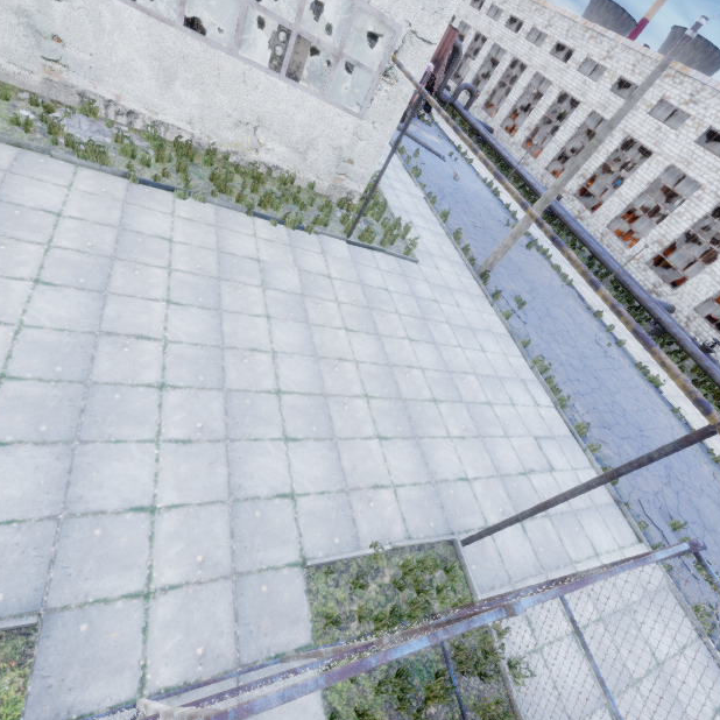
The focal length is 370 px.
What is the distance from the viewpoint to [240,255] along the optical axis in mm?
9250

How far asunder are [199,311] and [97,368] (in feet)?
7.22

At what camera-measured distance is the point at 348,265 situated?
1126cm

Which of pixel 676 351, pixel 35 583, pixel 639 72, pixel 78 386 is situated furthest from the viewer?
pixel 639 72

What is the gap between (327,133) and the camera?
12.0 m

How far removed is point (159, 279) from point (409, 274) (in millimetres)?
7892

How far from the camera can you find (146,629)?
14.1ft

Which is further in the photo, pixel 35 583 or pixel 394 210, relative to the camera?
pixel 394 210

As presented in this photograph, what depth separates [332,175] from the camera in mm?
13126

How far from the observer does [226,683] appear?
4327mm

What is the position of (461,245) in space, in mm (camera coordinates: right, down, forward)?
(4628, -5211, 16939)

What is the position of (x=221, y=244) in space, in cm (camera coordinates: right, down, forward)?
(-341, -286, 920)

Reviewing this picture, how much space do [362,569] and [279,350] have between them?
441cm

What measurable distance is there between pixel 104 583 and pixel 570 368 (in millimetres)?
14786

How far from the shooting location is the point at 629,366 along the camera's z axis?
1722 cm

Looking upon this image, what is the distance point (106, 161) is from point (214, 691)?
10457 millimetres

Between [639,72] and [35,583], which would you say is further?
[639,72]

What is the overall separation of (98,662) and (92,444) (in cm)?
257

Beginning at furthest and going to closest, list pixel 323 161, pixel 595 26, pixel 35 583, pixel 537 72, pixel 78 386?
pixel 537 72 > pixel 595 26 > pixel 323 161 > pixel 78 386 > pixel 35 583

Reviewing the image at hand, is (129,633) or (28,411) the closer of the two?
(129,633)

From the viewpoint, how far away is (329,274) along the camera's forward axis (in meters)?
10.5

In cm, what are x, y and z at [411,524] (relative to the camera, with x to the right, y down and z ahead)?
(94, 299, 676)

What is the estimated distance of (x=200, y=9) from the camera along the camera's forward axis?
30.5 feet
